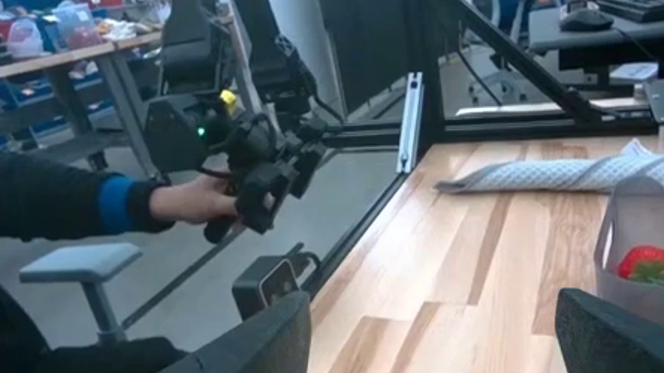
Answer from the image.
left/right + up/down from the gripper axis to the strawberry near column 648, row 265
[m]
Right: 0.16 m, down: 0.08 m
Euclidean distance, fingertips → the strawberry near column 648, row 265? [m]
About 0.27 m
